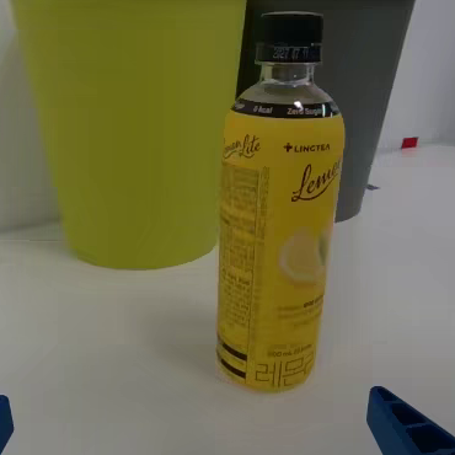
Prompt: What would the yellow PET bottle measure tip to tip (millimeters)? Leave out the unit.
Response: 203

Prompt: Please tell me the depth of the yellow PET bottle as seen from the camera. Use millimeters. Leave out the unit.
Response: 246

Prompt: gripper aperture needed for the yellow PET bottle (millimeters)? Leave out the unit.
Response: 60

